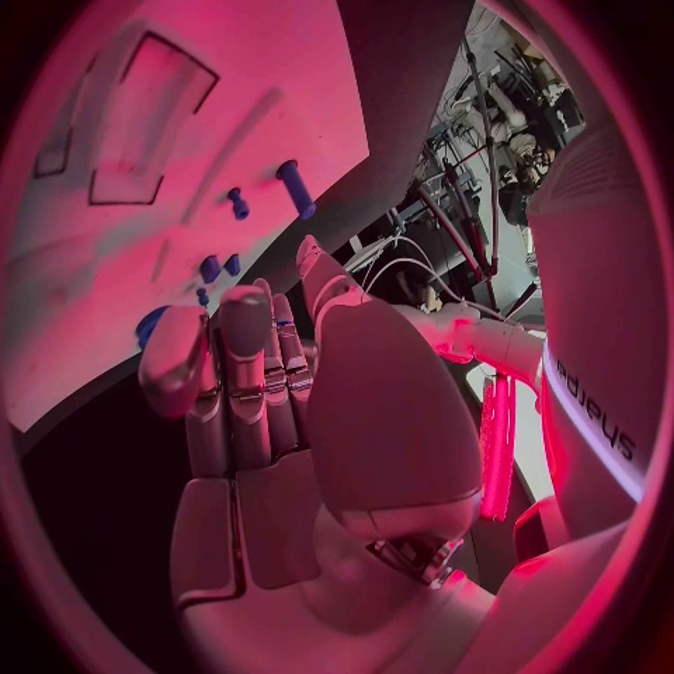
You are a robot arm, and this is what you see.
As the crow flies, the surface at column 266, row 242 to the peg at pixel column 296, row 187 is 5.3 inches.
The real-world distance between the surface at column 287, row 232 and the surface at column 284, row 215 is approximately 2.7 inches.
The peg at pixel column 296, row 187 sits 5.5 inches from the camera.
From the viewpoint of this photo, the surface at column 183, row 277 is 6.6 inches away.
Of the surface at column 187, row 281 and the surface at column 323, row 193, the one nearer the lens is the surface at column 187, row 281.
